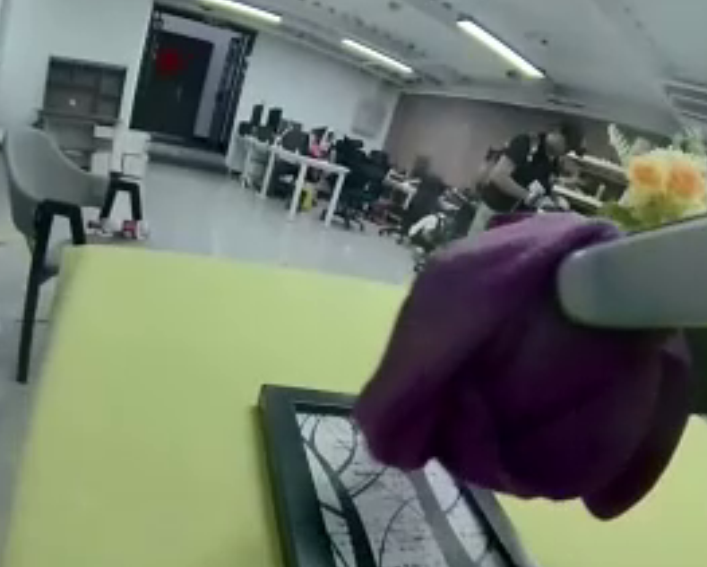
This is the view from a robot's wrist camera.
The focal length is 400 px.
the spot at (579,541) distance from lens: 20 cm
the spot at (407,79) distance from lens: 600 cm
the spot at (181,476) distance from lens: 16 cm
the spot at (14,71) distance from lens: 339 cm
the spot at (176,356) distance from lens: 24 cm
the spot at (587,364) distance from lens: 12 cm
